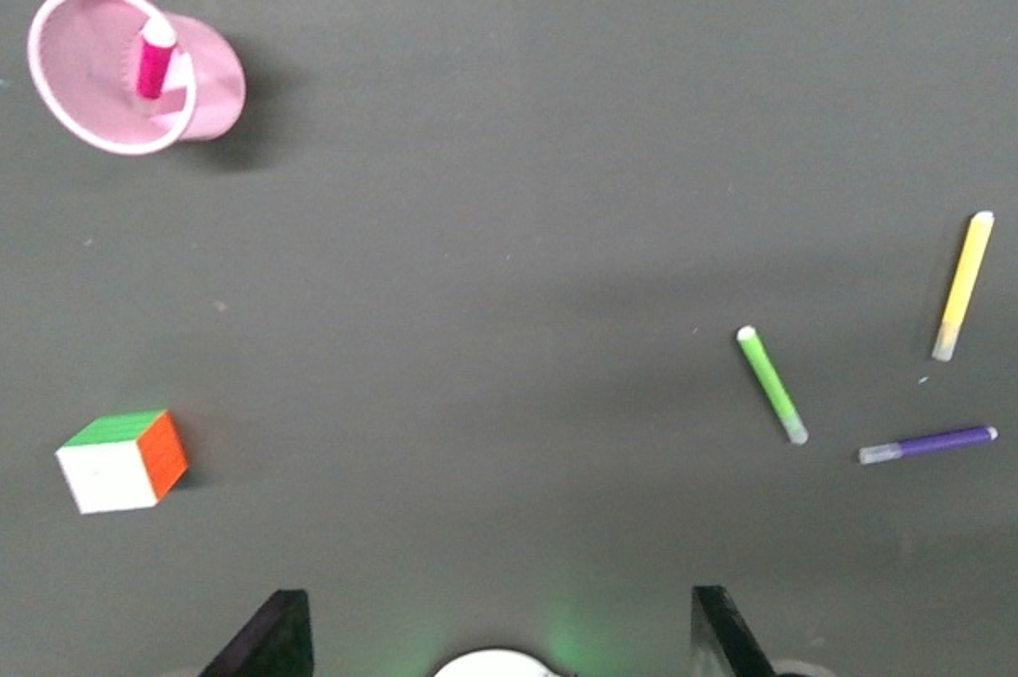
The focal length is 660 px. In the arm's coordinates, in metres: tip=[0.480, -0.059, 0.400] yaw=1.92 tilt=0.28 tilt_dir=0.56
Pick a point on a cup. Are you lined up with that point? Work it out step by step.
Cup: at (211, 98)
Where the gripper would land: (500, 284)
Error right in the picture: about -0.181 m
Error up in the picture: about 0.143 m
Picture right, in the arm's axes = (cos(yaw), sin(yaw)) = (cos(1.92), sin(1.92)) = (-0.342, 0.940)
Picture up, in the arm's axes = (-sin(yaw), cos(yaw)) = (-0.940, -0.342)
Move = error right * picture right + error up * picture up = -0.181 * (-0.342, 0.940) + 0.143 * (-0.940, -0.342) = (-0.073, -0.219) m
Target = tip + move = (0.480, -0.059) + (-0.073, -0.219) = (0.407, -0.278) m
Length of the move = sqrt((-0.073)^2 + (-0.219)^2) = 0.231 m
Lined up (within 0.02 m)? 0.231 >= 0.02, so no
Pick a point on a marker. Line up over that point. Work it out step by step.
Marker: at (157, 59)
Where the gripper would land: (500, 284)
Error right in the picture: about -0.194 m
Error up in the picture: about 0.162 m
Picture right, in the arm's axes = (cos(yaw), sin(yaw)) = (cos(1.92), sin(1.92)) = (-0.342, 0.940)
Picture up, in the arm's axes = (-sin(yaw), cos(yaw)) = (-0.940, -0.342)
Move = error right * picture right + error up * picture up = -0.194 * (-0.342, 0.940) + 0.162 * (-0.940, -0.342) = (-0.086, -0.238) m
Target = tip + move = (0.480, -0.059) + (-0.086, -0.238) = (0.394, -0.297) m
Length of the move = sqrt((-0.086)^2 + (-0.238)^2) = 0.253 m
Lined up before moving (within 0.02 m)? 0.253 >= 0.02, so no
